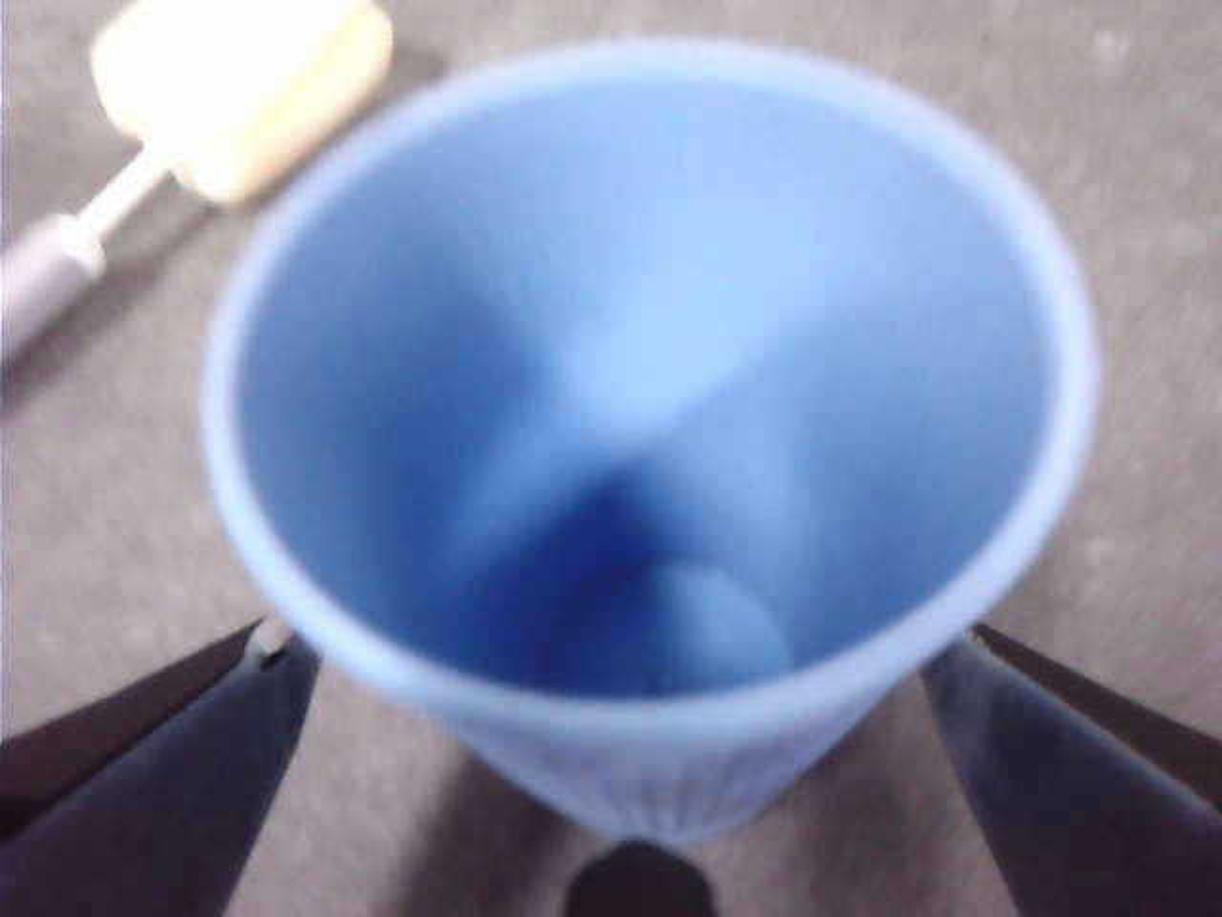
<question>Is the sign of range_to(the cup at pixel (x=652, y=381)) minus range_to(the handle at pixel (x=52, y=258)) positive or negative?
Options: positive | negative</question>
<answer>negative</answer>
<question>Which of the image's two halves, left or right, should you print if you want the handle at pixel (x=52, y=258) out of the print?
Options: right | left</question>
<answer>right</answer>
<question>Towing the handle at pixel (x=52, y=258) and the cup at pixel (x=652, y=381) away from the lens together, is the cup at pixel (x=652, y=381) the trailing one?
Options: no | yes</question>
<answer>yes</answer>
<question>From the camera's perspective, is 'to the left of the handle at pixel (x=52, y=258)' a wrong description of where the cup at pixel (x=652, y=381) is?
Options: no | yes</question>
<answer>yes</answer>
